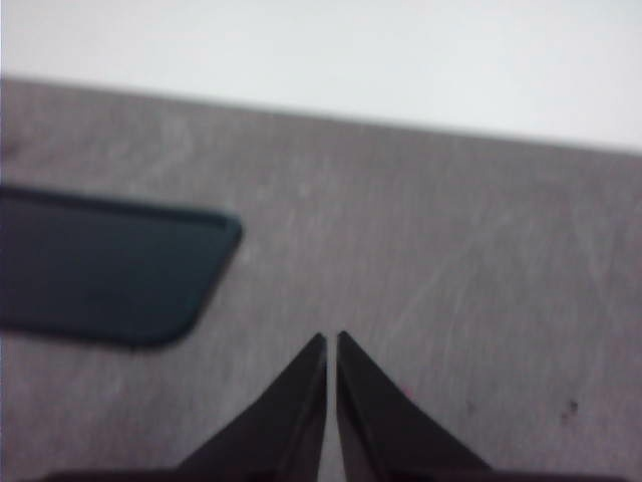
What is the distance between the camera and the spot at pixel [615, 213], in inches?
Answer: 20
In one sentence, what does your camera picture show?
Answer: It shows a blurry view of a mottled grey-brown surface with a flat, dark, round-cornered object on the left and dark gripper fingers at the bottom.
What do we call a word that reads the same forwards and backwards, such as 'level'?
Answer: It is called a palindrome.
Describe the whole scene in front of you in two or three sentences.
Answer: A worn-looking grey-brown surface with faint streaks and small marks fills most of the view, with a plain pale area beyond its far edge. A dark, flat object with rounded corners, perhaps a tray, lies at the left and is cut off by the edge of the picture. Two dark, pointed gripper fingers come up from the bottom, close together.
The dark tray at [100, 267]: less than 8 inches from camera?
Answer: no
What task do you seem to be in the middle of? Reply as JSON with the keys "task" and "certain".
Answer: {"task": "unclear; the gripper is over a mostly bare surface with a dark tray-like object to the left", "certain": false}
